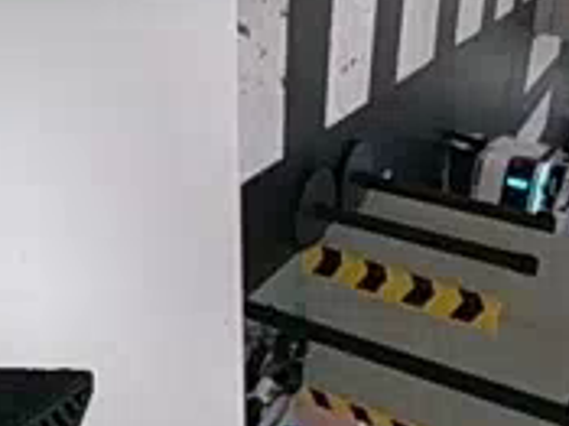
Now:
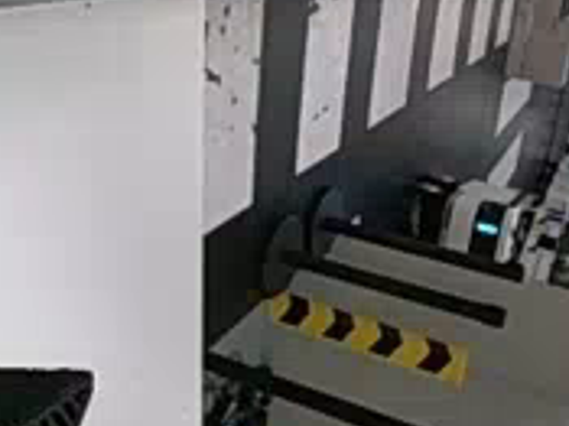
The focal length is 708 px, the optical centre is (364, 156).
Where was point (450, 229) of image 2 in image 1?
[480, 186]
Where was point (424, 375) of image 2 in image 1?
[457, 324]
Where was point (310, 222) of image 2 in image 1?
[341, 176]
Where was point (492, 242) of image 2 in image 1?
[523, 197]
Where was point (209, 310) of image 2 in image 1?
[248, 258]
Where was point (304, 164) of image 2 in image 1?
[333, 117]
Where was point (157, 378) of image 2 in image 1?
[202, 291]
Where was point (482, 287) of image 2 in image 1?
[514, 237]
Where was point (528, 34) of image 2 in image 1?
out of view
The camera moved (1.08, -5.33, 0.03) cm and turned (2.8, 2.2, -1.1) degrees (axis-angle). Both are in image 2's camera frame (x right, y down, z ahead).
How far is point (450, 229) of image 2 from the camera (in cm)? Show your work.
In image 1: (480, 186)
Lens distortion: small
Corrected for the turn = (480, 186) rotated by (-2.8, -2.2, 1.1) degrees = (452, 222)
Parallax in y = 222 - 229 = -7 px, too small to triangulate
Depth by eye ≈ 428.5 cm
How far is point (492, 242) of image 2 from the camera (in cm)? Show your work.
In image 1: (523, 197)
Lens distortion: small
Corrected for the turn = (523, 197) rotated by (-2.8, -2.2, 1.1) degrees = (494, 234)
Parallax in y = 234 - 242 = -8 px, too small to triangulate
Depth by eye ≈ 420.7 cm
